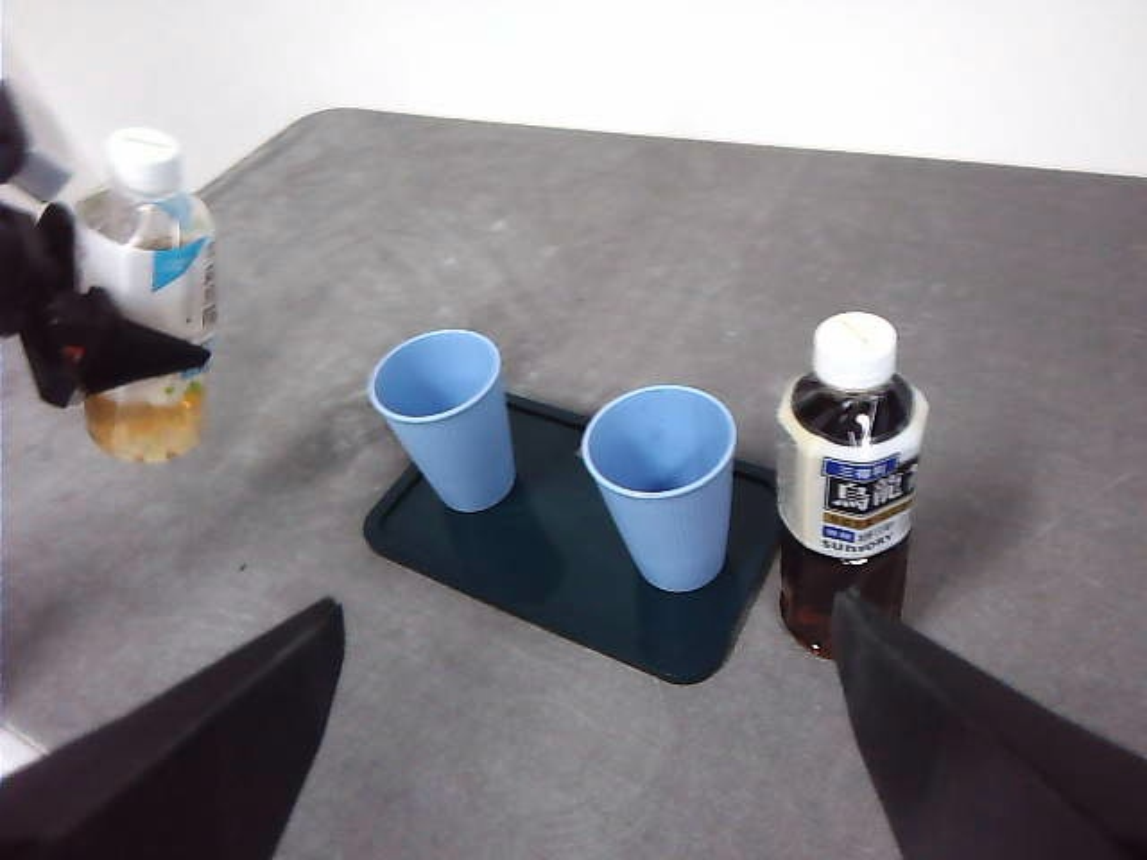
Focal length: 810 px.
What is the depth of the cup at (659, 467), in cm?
48.9
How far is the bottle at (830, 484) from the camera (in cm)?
34.5
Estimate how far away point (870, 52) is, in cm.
72.4
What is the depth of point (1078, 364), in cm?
56.2
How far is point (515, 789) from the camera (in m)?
0.43
